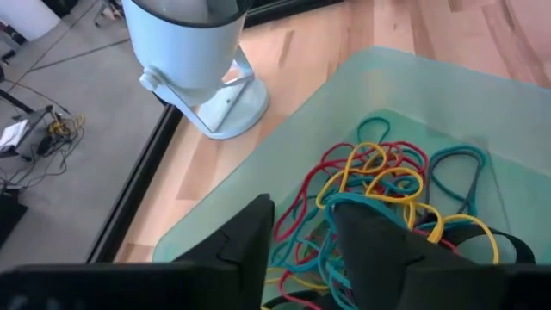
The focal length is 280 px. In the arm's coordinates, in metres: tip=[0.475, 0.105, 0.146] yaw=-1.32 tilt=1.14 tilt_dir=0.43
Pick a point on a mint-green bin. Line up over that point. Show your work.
Mint-green bin: pixel (450, 106)
Where the gripper would land: (357, 299)
Offset right in the picture ≈ 0.118 m
Offset up in the picture ≈ 0.149 m
Picture right, in the arm's axes = (cos(yaw), sin(yaw)) = (cos(-1.32), sin(-1.32)) = (0.248, -0.969)
Picture up, in the arm's axes = (-sin(yaw), cos(yaw)) = (0.969, 0.248)
Move = offset right · picture right + offset up · picture up = 0.118 · (0.248, -0.969) + 0.149 · (0.969, 0.248) = (0.174, -0.077) m
New position = tip + move = (0.475, 0.105) + (0.174, -0.077) = (0.649, 0.028) m
Distance to move = √(0.174² + (-0.077)²) = 0.190 m
Lined up already (within 0.02 m)? 0.190 ≥ 0.02, so no
